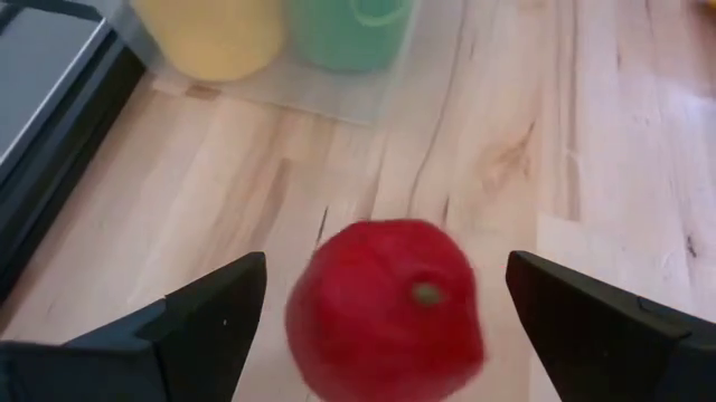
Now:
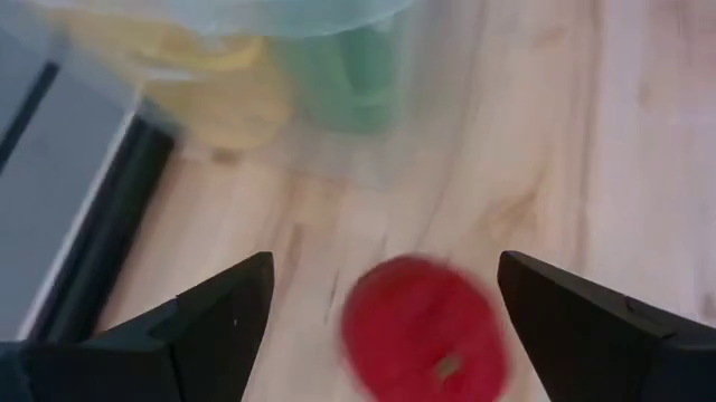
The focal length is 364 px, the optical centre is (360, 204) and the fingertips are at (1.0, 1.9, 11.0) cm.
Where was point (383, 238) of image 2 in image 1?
[376, 176]
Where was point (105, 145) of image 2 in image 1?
[69, 61]
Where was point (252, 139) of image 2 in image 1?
[237, 69]
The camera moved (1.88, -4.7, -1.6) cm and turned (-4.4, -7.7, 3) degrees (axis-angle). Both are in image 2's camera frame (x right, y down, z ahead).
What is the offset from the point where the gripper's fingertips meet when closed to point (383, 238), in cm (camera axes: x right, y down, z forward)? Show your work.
In image 1: (376, 176)
Lens distortion: small
With the camera's turn undone = (376, 176) rotated by (4.4, 7.7, -3) degrees = (424, 145)
Shift in y = 145 - 238 = -93 px
Pixels from centre = 145 - 204 = -59 px
Depth = (focal length · move down - pixels from centre · move ahead) / shift = (364 · (-4.7) - (-59) · (-1.6)) / (-93) = (-1710.8 - 94.4) / (-93) = -1805.2 / (-93) = 19.4 cm
Right of the camera = (x - centre x) · depth / focal length = (383 - 360) · 19.4 / 364 = 1.2 cm
Down from the camera = (y - centre y) · depth / focal length = (238 - 204) · 19.4 / 364 = 1.8 cm
Offset = (right, down, depth) - fingertips = (1.2, 1.8, 19.4) - (1.0, 1.9, 11.0) = (0.2, -0.1, 8.4) cm
If I closed now, would that point be between the fingertips? no
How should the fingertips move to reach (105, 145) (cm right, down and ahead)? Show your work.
In image 1: (69, 61)
Lens distortion: small
With the camera's turn undone = (69, 61) rotated by (4.4, 7.7, -3) degrees = (128, 56)
Shift in y = 56 - 145 = -89 px
Pixels from centre = 56 - 204 = -148 px
Depth = (focal length · move down - pixels from centre · move ahead) / shift = (364 · (-4.7) - (-148) · (-1.6)) / (-89) = (-1710.8 - 236.8) / (-89) = -1947.6 / (-89) = 21.9 cm
Right of the camera ≈ -15.5 cm
Down from the camera ≈ -3.6 cm
Offset = (right, down, depth) - fingertips = (-15.5, -3.6, 21.9) - (1.0, 1.9, 11.0) = (-16.5, -5.5, 10.9) cm
If I closed now, would that point be between the fingertips? no
